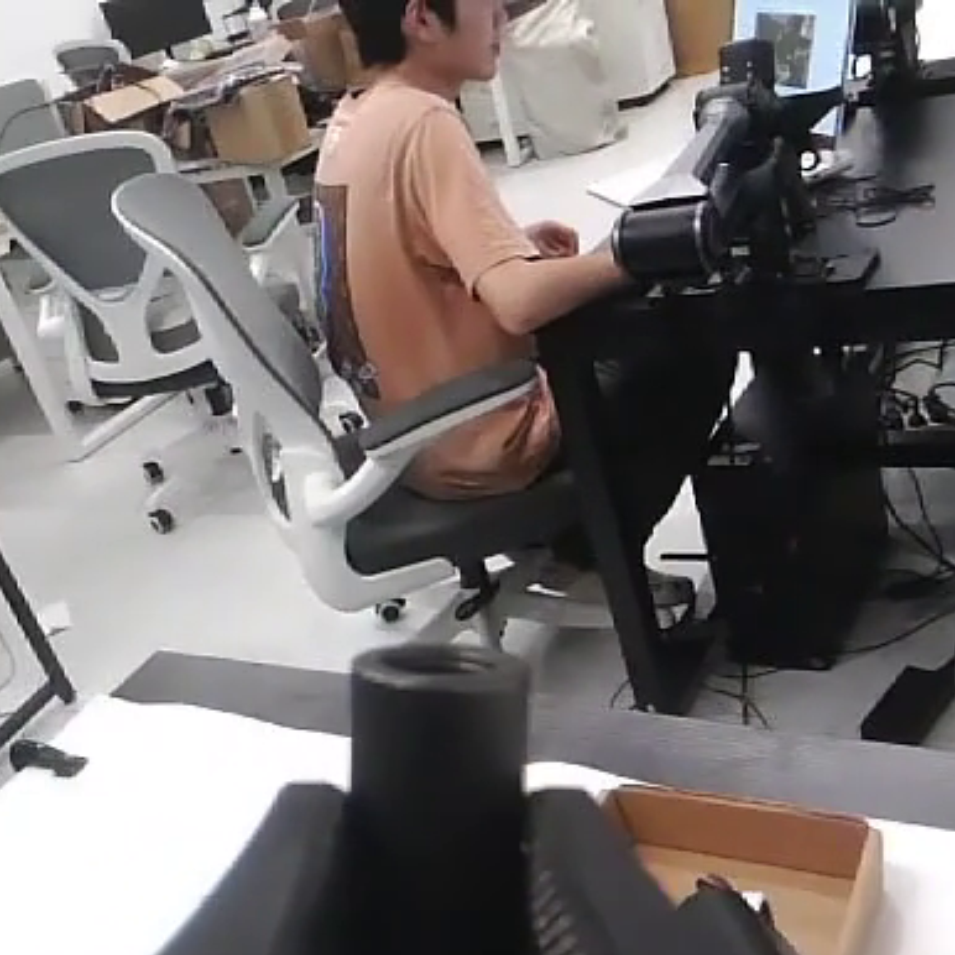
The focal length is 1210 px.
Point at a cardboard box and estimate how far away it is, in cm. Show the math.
Pixel: (817, 864)
Endpoints: (656, 789), (872, 924)
Size in the image = sqrt((872 - 656)**2 + (924 - 789)**2) = 255 px
True size ~ 13.9 cm
Depth = focal length * true size / size in the image = 1210 * 13.9 / 255 = 66.0 cm
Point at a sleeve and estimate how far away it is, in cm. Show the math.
Pixel: (466, 228)
Endpoints: (417, 221), (490, 179)
Size in the image = sqrt((490 - 417)**2 + (221 - 179)**2) = 84 px
True size ~ 11.2 cm
Depth = focal length * true size / size in the image = 1210 * 11.2 / 84 = 161.3 cm
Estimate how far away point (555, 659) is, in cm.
213.1
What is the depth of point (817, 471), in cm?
189.5
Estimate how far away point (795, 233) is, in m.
1.44
